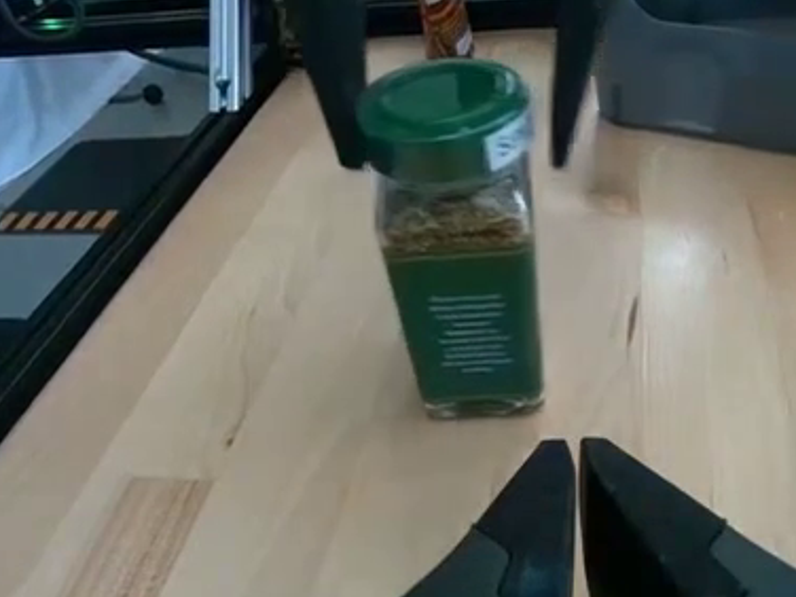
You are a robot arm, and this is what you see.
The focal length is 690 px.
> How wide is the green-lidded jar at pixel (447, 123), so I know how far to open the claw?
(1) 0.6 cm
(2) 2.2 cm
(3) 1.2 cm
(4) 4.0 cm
(4) 4.0 cm
